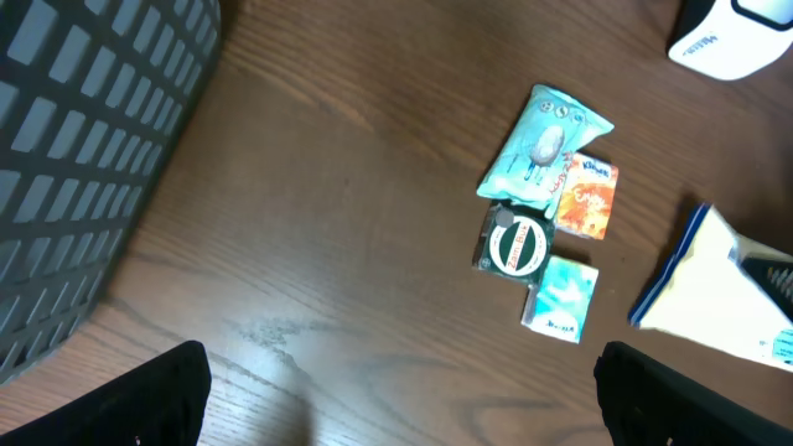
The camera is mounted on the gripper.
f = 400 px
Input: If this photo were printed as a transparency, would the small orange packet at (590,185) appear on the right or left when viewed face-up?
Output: right
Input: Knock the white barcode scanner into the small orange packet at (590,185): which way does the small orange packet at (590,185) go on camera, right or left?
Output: left
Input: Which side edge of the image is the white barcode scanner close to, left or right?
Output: right
